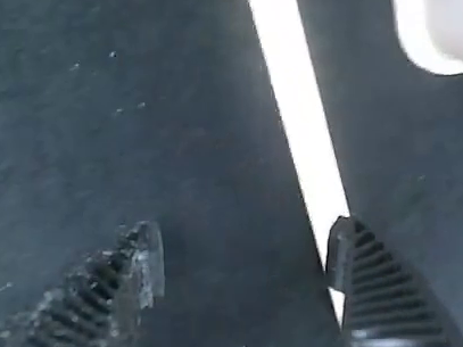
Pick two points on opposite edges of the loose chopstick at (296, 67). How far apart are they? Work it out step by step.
Actual span ≈ 1.3 cm
Edge pixels: (268, 75), (312, 64)
Apparent span = √((312 − 268)² + (75 − 64)²) = 45 px
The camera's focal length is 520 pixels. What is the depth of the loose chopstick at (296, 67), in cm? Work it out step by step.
Distance = focal length × actual span / apparent span = 520 × 1.3 / 45 = 15.0 cm
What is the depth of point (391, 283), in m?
0.10
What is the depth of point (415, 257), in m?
0.17
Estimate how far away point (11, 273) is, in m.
0.14
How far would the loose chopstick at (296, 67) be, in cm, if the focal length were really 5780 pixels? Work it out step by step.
Distance = focal length × actual span / apparent span = 5780 × 1.3 / 45 = 167.0 cm
